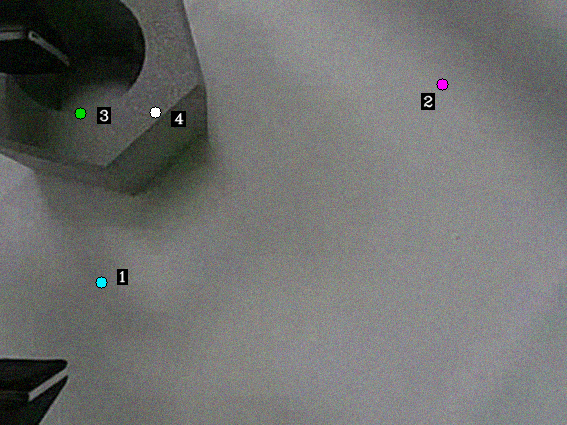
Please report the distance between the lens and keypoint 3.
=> Roughly 0.138 meters.
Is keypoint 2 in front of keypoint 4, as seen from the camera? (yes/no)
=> no
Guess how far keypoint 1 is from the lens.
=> It's 0.185 meters away.
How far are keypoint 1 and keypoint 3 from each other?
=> I'd say 0.088 meters.
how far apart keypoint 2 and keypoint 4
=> approx 0.164 meters
